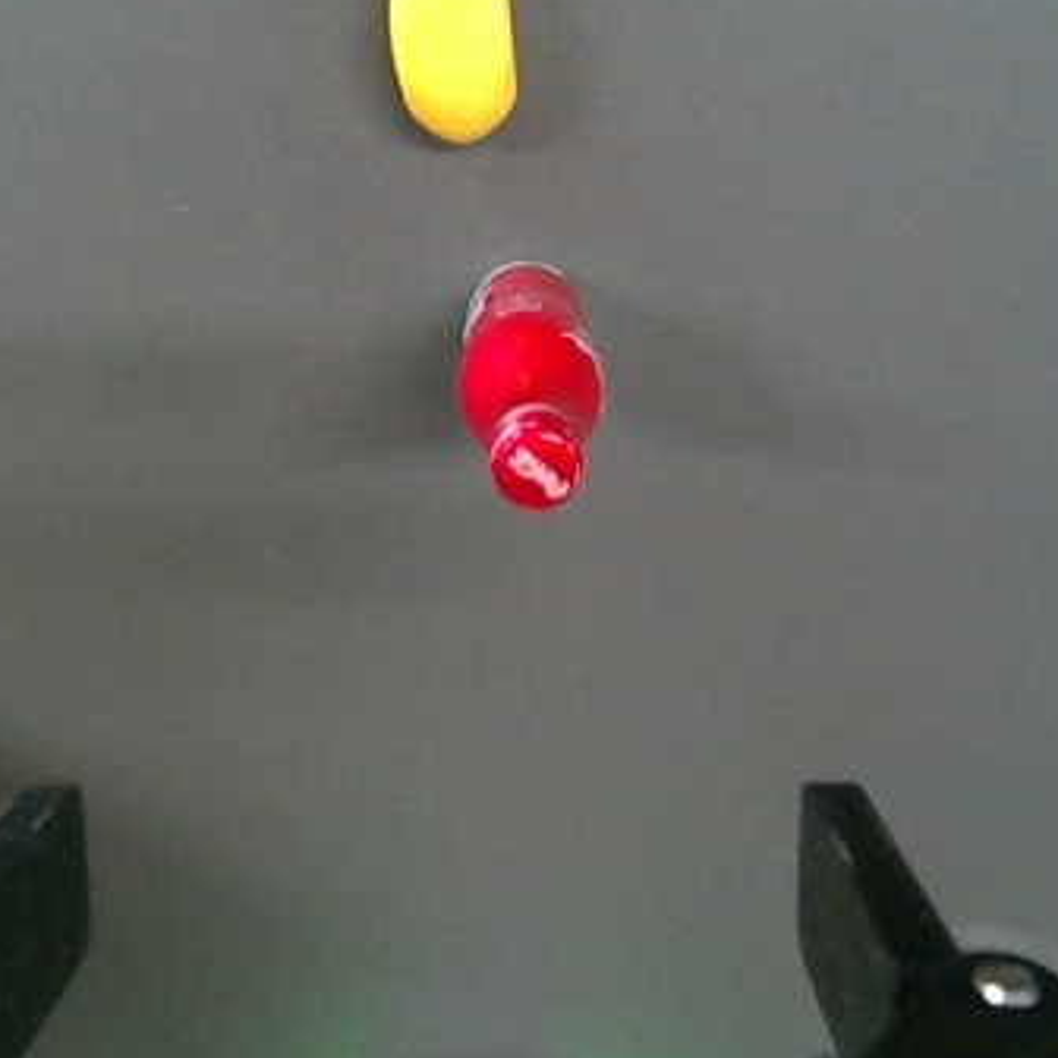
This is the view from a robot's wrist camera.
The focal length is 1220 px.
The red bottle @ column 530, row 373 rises 0.185 meters from the table.
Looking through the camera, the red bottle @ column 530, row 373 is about 0.390 meters away.
